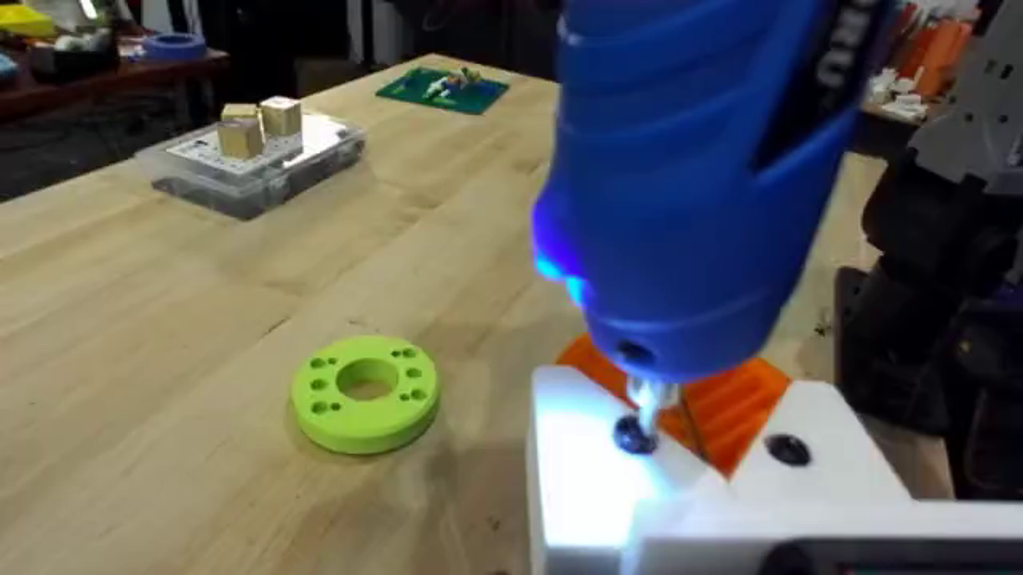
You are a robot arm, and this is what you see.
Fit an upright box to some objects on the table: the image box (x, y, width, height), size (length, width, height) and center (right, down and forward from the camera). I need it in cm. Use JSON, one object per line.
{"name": "lime green plastic disc", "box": [291, 335, 149, 119], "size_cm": [8.4, 8.2, 2.1], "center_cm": [-9.0, 6.9, 36.1]}

